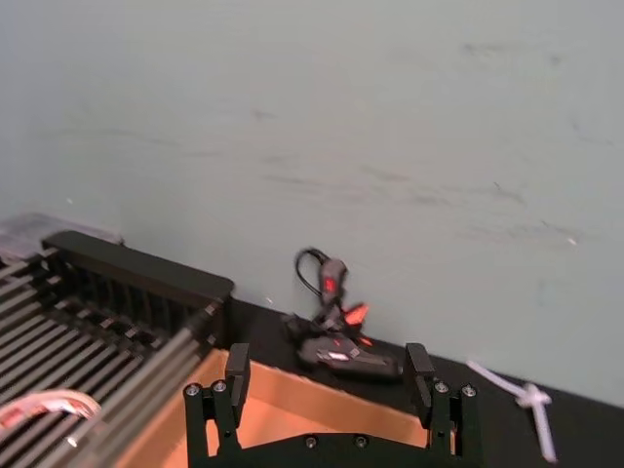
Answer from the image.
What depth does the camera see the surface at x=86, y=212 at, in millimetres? 500 mm.
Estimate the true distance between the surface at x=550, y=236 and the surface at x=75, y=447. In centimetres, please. 35.1 cm.
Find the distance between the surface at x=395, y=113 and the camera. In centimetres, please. 30.6 cm.
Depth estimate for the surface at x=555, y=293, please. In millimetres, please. 320 mm.
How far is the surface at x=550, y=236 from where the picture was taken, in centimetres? 30.2 cm.
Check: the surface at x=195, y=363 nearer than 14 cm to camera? No.
